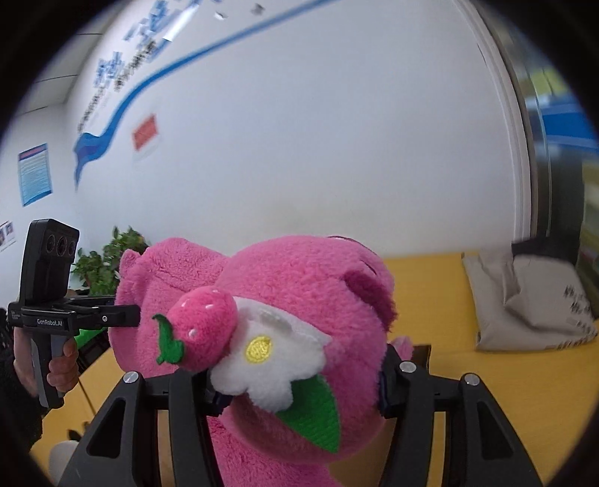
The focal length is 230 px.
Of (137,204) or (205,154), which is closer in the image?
(205,154)

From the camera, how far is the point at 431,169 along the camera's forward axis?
52.8 centimetres

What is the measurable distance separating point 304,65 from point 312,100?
0.126 metres

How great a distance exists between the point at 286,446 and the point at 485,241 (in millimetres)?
759

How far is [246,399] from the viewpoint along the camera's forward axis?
74 mm

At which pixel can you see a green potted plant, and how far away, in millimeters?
[101,266], 990 millimeters

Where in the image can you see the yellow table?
(487,382)

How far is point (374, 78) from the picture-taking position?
0.464 m

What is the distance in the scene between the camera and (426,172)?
537 mm

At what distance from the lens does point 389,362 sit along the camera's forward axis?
0.276 feet

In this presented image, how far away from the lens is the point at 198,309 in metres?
0.072

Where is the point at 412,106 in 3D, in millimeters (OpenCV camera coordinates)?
(302, -408, 467)

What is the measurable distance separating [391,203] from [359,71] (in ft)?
1.314

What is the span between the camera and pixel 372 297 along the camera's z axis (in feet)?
0.301

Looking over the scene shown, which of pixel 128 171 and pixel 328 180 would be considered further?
pixel 128 171

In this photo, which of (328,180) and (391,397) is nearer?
(391,397)

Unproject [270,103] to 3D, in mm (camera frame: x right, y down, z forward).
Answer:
(-92, -478, 589)

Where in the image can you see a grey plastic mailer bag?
[524, 304]

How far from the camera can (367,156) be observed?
22.69 inches

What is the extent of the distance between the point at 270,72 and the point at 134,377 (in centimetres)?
78.5
